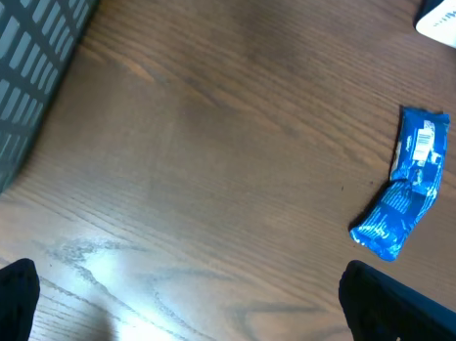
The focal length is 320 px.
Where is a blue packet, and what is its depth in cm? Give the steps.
Pixel: (407, 198)
Edge pixels: (376, 253), (436, 115)
Apparent size = sqrt((436 - 376)**2 + (253 - 115)**2) = 150 px
Real size ~ 18.3 cm
Distance = focal length * real size / apparent size = 320 * 18.3 / 150 = 39.0 cm
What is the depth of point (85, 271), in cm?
35.7
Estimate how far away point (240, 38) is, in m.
0.38
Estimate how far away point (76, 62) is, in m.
0.36
